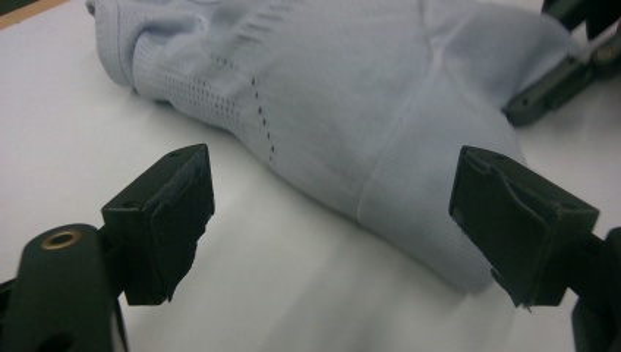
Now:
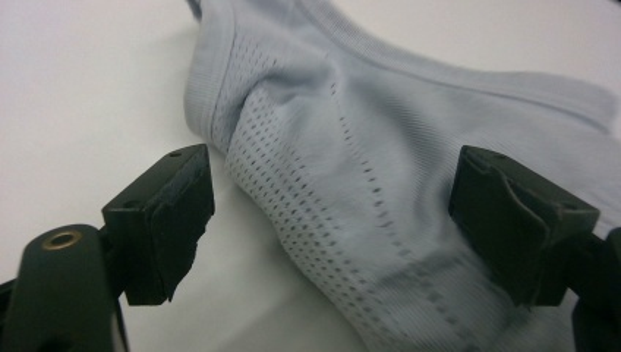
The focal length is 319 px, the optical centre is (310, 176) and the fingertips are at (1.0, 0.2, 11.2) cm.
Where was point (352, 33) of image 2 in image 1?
out of view
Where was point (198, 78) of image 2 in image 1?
[102, 40]
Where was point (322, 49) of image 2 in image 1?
[189, 7]
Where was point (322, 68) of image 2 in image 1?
[188, 18]
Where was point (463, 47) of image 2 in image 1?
out of view
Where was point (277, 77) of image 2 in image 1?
[153, 28]
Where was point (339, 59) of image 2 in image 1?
[201, 10]
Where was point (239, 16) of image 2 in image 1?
[122, 2]
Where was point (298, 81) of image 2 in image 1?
[170, 30]
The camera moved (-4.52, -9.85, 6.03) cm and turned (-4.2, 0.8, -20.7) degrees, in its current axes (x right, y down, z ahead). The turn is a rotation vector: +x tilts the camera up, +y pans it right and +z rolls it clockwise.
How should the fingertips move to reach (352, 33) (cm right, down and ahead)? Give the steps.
Match in image 1: out of view, so can't triangulate
Depth ≈ 17.1 cm
Right of the camera = (x − centre x) × depth ÷ focal length = (352 − 310) × 17.1 ÷ 319 = 2.3 cm
Down from the camera = (y − centre y) × depth ÷ focal length = (33 − 176) × 17.1 ÷ 319 = -7.7 cm
Offset = (right, down, depth) − fingertips = (2.3, -7.7, 17.1) − (1.0, 0.2, 11.2) = (1.3, -7.9, 5.9) cm
Between the fingers? no
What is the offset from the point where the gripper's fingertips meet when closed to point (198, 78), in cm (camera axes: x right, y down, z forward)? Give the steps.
Match in image 1: (102, 40)
Lens distortion: small
With the camera's turn undone = (102, 40) rotated by (4.2, -0.8, 20.7) degrees = (156, -60)
Parallax in y = -60 − 78 = -138 px
Pixels from centre = -60 − 176 = -236 px
Depth = (focal length × move down − pixels from centre × move ahead) ÷ parallax = (319 × (-9.85) − (-236) × 6.03) ÷ (-138) = (-3142.15 − (-1423.08)) ÷ (-138) = -1719.07 ÷ (-138) = 12.5 cm
Right of the camera = (x − centre x) × depth ÷ focal length = (198 − 310) × 12.5 ÷ 319 = -4.4 cm
Down from the camera = (y − centre y) × depth ÷ focal length = (78 − 176) × 12.5 ÷ 319 = -3.8 cm
Offset = (right, down, depth) − fingertips = (-4.4, -3.8, 12.5) − (1.0, 0.2, 11.2) = (-5.4, -4.0, 1.3) cm
Between the fingers? no
